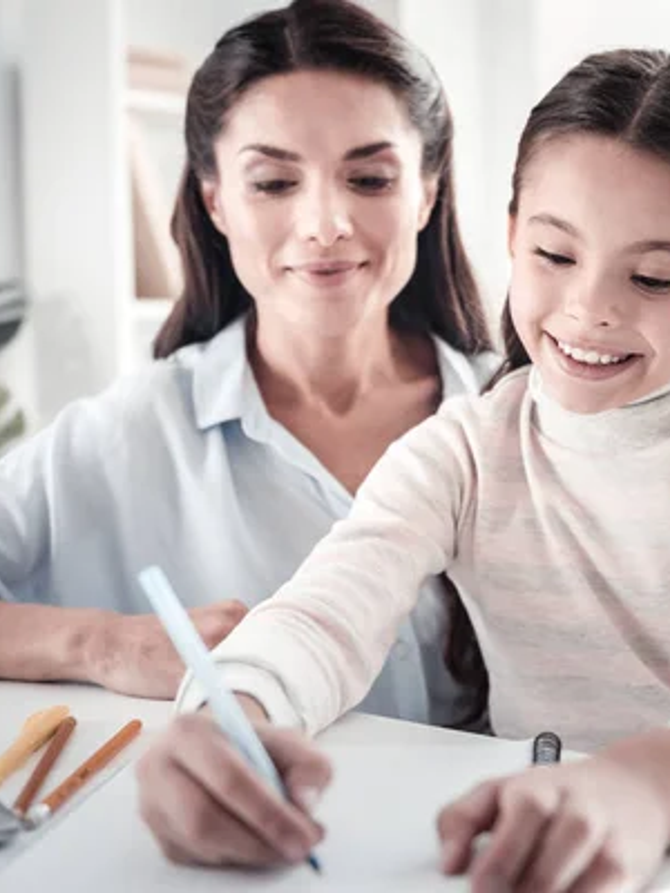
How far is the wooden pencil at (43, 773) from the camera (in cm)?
73.6
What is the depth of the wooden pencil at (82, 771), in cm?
72.3
